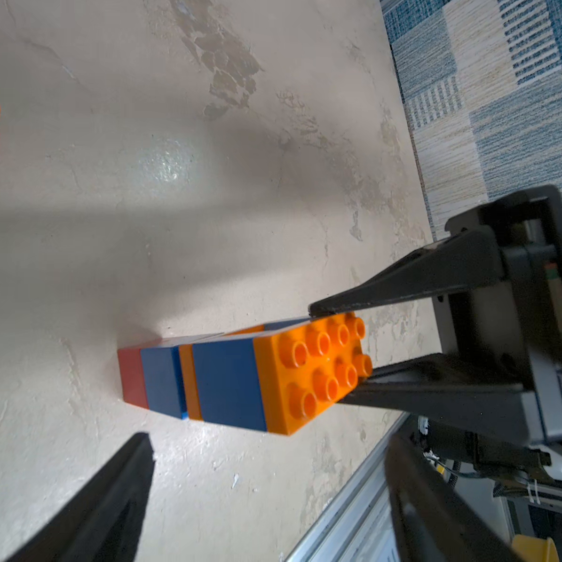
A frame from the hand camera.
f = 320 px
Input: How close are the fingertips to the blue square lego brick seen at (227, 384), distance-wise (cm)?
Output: 3.6 centimetres
